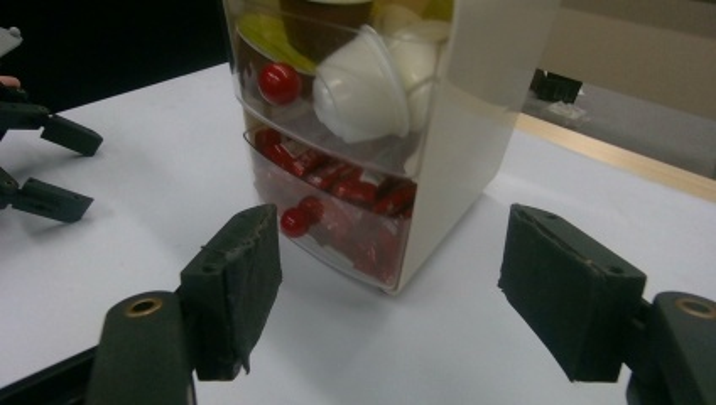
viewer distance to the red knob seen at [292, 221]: 202 millimetres
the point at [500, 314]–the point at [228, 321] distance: 205 millimetres
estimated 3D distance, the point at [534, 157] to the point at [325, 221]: 259 millimetres
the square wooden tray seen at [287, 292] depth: square wooden tray not visible
